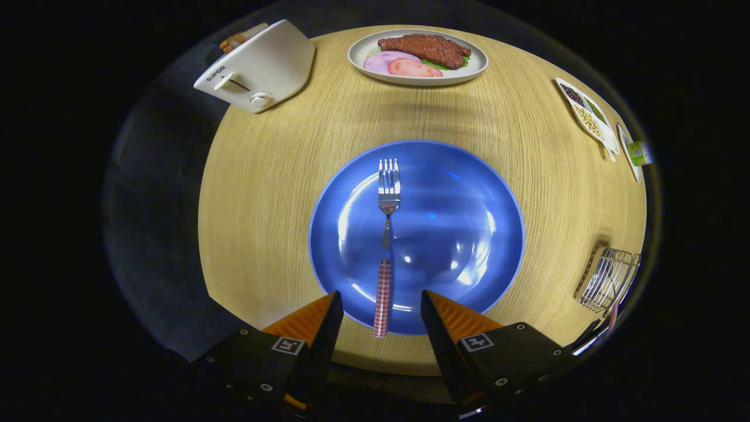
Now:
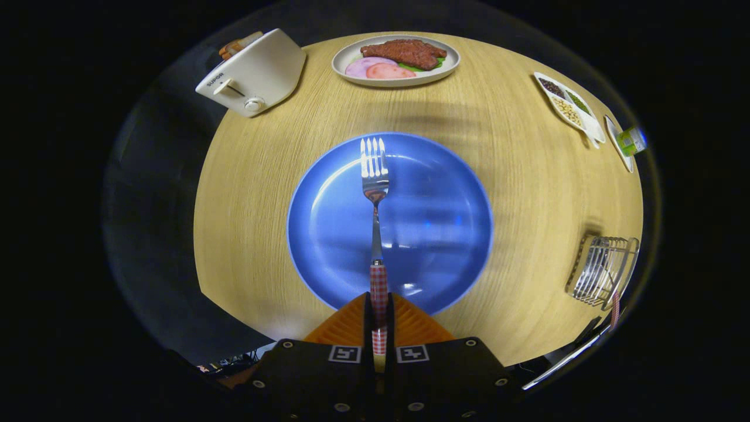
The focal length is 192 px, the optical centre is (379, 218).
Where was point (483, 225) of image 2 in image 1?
[513, 240]
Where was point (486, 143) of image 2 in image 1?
[516, 152]
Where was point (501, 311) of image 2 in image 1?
[517, 316]
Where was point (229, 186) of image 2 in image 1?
[236, 189]
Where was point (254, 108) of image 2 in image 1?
[260, 104]
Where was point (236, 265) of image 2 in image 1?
[248, 272]
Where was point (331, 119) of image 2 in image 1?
[351, 118]
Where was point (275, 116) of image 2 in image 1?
[284, 112]
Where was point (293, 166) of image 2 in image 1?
[309, 169]
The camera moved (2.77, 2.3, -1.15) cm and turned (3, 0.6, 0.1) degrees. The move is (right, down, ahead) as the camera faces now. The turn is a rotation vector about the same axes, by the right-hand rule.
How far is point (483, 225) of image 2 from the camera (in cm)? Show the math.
Match in image 1: (513, 240)
Lens distortion: too large to triangulate
Depth ≈ 15.7 cm
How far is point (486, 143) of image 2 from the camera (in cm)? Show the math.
Match in image 1: (516, 152)
Lens distortion: too large to triangulate
Depth ≈ 18.1 cm
